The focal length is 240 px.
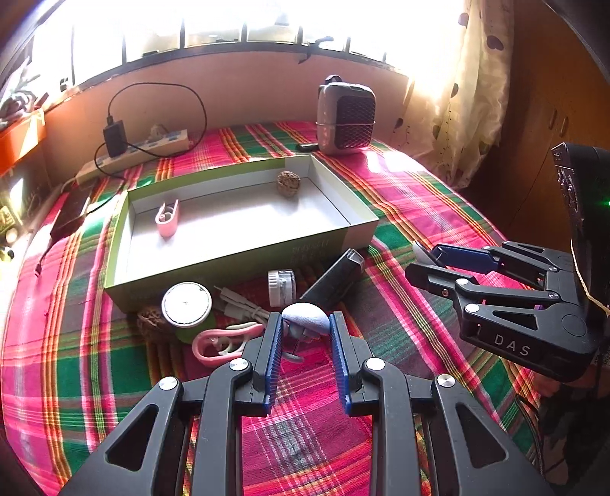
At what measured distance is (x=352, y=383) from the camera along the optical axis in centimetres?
7.0

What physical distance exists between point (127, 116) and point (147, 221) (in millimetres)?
363

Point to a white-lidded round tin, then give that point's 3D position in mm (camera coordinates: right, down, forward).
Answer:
[187, 304], at (-74, 29, 134)

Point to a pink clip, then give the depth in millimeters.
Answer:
[167, 218], 220 millimeters

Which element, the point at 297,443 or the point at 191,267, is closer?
the point at 297,443

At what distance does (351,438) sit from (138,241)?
25.9 cm

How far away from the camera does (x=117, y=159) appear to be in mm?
306

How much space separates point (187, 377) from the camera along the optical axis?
0.426 ft

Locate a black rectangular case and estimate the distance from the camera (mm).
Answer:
(336, 281), 168 mm

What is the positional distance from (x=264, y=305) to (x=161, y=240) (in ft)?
0.428

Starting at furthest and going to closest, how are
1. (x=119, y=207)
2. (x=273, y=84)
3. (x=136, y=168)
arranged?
1. (x=273, y=84)
2. (x=136, y=168)
3. (x=119, y=207)

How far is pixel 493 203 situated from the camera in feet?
2.148

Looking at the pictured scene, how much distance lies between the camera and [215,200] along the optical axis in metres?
0.258

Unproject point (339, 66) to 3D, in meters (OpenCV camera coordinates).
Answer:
(0.090, -0.508, 0.460)

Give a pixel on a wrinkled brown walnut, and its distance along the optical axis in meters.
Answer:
(289, 183), 0.258 meters

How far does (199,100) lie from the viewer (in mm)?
403

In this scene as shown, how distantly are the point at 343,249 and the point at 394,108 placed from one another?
687 mm

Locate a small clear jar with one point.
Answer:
[281,287]

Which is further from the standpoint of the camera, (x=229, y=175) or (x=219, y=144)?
(x=219, y=144)

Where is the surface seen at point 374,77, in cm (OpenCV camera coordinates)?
(20.5, -53.3, 51.6)

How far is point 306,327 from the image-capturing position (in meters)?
0.107

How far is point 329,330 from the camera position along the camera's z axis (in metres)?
0.109

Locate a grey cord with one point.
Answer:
[240, 307]
